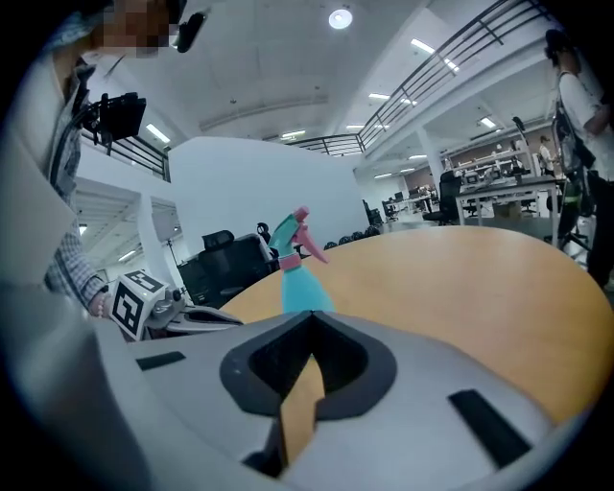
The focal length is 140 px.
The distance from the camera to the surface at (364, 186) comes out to 4.64 metres.
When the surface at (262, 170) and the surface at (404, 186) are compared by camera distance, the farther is the surface at (404, 186).
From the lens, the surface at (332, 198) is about 2.89 metres away.
